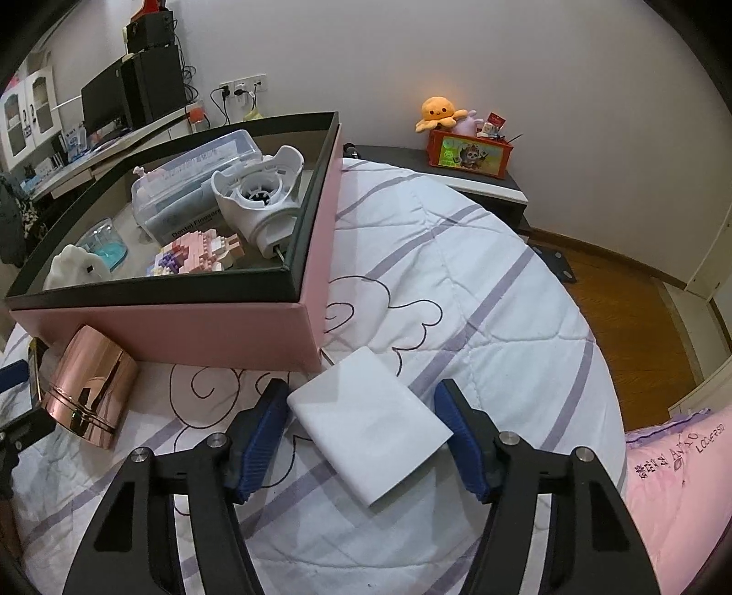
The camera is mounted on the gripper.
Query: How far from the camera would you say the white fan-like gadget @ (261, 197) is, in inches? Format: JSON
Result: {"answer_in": 5.8}
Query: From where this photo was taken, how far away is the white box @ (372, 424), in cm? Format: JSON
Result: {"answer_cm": 9.0}
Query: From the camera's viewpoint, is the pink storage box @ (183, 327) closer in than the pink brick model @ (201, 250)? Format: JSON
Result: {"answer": true}
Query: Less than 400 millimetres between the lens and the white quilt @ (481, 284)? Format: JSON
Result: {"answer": true}
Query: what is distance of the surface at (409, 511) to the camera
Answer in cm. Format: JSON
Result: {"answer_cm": 8.5}
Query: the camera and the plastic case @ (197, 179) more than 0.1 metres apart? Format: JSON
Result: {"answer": true}
